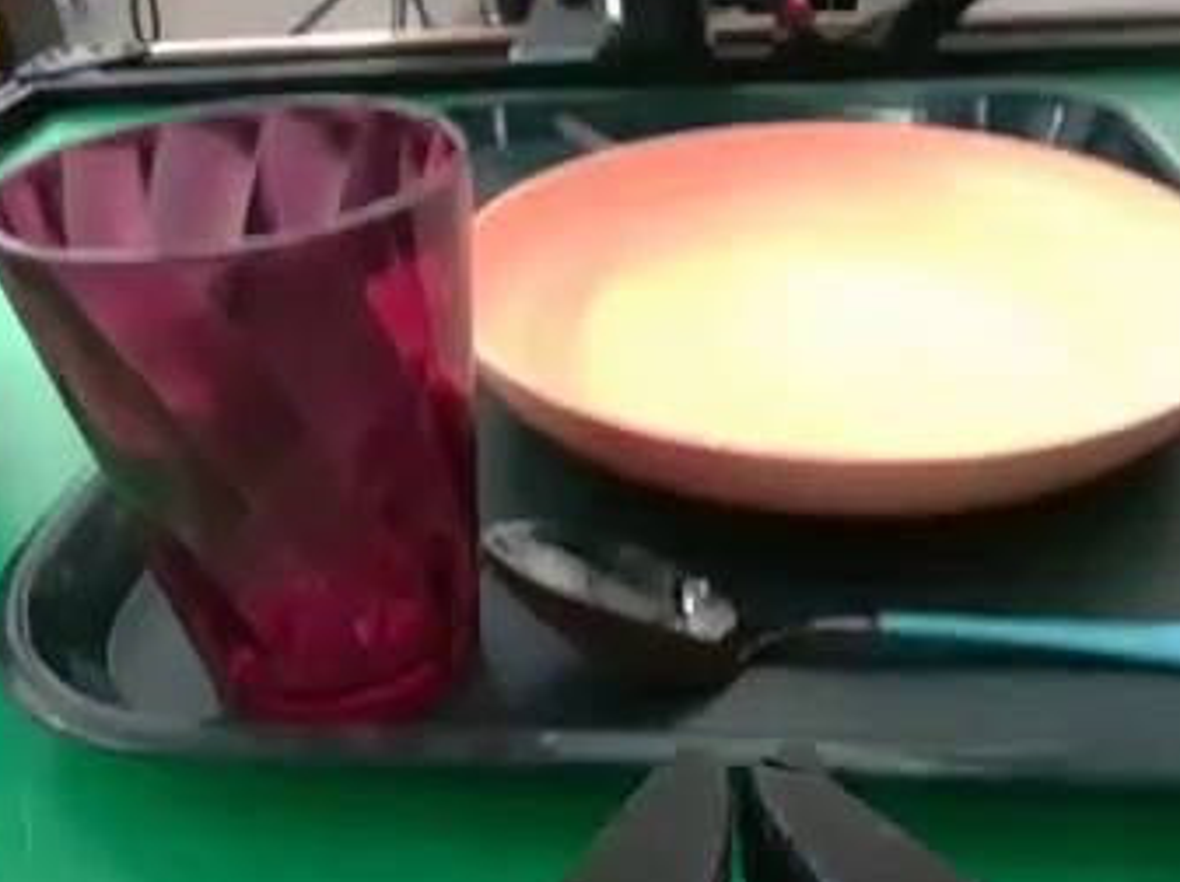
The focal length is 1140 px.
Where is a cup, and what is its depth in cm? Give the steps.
Pixel: (274, 456)
Edges: (75, 417), (467, 410)
Apparent size = sqrt((467 - 75)^2 + (417 - 410)^2) = 392 px
True size ≈ 7.5 cm
Distance = focal length * true size / apparent size = 1140 * 7.5 / 392 = 21.8 cm
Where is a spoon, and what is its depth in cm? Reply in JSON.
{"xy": [639, 614], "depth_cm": 26.6}
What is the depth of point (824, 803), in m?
0.090
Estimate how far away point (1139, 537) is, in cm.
31.7
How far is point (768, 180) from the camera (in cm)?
48.2
